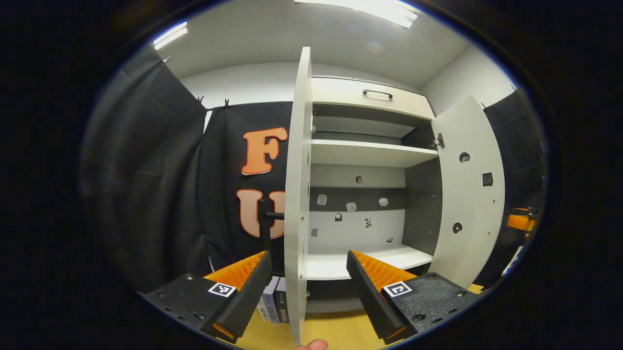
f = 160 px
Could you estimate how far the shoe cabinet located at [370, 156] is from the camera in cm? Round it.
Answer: Roughly 55 centimetres.
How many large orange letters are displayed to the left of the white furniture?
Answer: There are two large orange letters.
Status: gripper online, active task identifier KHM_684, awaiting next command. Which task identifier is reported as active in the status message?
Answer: KHM_684
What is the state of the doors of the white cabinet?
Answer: Open
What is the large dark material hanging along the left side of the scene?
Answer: It is a black curtain.
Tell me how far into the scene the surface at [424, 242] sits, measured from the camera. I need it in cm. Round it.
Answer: Roughly 49 centimetres.
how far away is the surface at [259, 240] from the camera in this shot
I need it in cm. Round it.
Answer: Roughly 81 centimetres.
